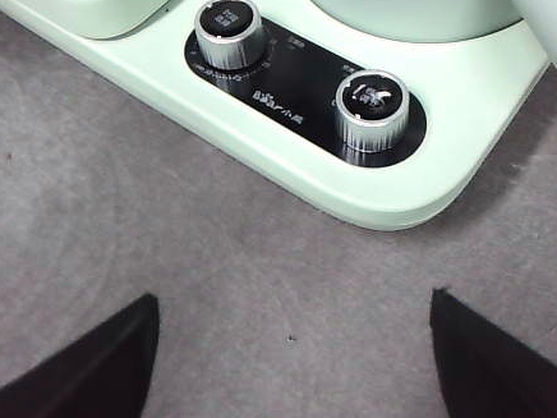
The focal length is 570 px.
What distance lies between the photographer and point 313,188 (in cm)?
26.2

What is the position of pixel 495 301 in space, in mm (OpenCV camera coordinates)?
(106, 45, 282)

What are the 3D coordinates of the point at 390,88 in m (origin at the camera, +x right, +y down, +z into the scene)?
(0.050, -0.054, 0.255)

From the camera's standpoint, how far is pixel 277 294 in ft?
0.96

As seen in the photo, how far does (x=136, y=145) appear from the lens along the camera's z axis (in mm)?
346

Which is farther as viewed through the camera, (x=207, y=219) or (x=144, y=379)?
(x=207, y=219)

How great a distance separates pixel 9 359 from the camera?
291 millimetres

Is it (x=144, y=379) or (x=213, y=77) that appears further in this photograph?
(x=213, y=77)

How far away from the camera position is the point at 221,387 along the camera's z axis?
27.5cm

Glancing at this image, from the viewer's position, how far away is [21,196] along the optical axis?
1.100 feet

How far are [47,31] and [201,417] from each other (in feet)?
0.75

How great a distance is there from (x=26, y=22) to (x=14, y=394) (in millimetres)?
318

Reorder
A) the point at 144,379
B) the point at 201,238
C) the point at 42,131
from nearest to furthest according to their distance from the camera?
1. the point at 144,379
2. the point at 201,238
3. the point at 42,131

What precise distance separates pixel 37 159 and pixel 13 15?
0.300ft

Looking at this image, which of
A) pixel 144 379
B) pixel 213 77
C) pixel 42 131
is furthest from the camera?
pixel 42 131

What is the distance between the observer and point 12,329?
29.8cm

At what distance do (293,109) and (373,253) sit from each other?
86 millimetres

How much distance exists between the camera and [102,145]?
0.35 metres

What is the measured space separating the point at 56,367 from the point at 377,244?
0.23 m

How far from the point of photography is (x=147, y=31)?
31.0 centimetres

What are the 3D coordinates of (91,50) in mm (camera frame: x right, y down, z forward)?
(-102, -87, 313)

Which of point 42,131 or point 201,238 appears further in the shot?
point 42,131

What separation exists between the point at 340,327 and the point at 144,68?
16.6 cm
